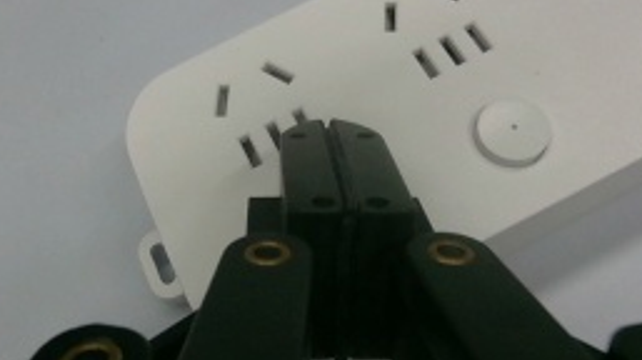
the round button at 513,128 width estimate: 14 mm
the power strip at 555,48 ↔ the round button at 513,128 distance: 22 mm
lens-to-power strip distance: 114 mm
